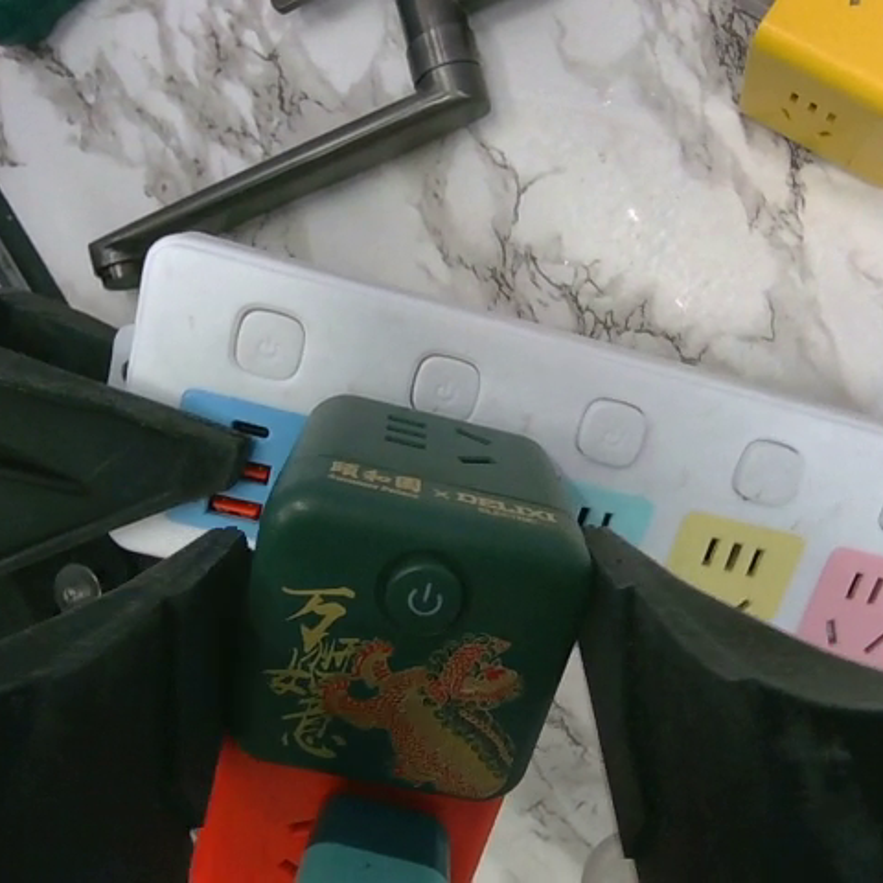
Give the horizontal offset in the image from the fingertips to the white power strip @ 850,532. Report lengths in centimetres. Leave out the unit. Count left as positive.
-11.2
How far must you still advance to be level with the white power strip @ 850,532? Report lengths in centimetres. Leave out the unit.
2.0
